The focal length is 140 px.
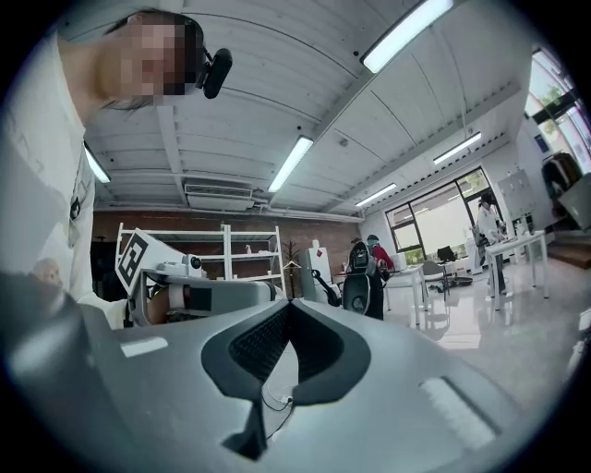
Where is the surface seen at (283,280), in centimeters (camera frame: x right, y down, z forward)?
(-20.6, 91.8, 263.2)

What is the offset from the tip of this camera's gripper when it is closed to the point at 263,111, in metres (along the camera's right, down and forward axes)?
(-0.358, -1.534, 1.266)

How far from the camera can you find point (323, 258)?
337.8 cm

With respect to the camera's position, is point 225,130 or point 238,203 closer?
point 225,130

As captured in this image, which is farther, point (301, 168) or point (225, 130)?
point (301, 168)

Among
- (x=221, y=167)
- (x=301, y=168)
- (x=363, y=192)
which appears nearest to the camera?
(x=221, y=167)

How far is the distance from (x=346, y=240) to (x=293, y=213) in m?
2.35

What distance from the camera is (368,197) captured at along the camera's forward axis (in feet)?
10.81

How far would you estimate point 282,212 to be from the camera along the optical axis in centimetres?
344.4

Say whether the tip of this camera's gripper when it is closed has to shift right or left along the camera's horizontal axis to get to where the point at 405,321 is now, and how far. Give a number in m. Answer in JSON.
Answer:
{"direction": "right", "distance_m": 1.689}

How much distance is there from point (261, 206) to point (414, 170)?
3.97 metres

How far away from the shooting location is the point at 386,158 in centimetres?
239.3

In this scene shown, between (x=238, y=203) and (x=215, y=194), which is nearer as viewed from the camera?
(x=215, y=194)

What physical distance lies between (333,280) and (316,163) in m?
3.06

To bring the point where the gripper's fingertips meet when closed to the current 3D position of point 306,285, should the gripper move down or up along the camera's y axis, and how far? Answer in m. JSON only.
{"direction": "down", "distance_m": 1.218}

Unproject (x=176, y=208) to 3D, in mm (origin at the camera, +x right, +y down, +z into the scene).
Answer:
(-2516, -532, 2491)

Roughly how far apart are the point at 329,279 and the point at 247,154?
312.9 centimetres

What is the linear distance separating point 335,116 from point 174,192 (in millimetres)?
3313

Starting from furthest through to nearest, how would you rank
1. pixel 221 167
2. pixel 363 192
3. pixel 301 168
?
pixel 363 192
pixel 301 168
pixel 221 167

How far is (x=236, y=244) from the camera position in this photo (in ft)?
9.90

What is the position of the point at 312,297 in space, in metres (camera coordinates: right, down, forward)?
(0.438, 1.507, 3.067)

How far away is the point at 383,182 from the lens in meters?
3.33

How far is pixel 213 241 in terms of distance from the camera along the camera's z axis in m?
2.75

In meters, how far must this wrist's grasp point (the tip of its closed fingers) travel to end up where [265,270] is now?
3.21

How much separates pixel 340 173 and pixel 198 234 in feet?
10.08

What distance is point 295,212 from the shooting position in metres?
3.60

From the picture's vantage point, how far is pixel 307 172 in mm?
2715
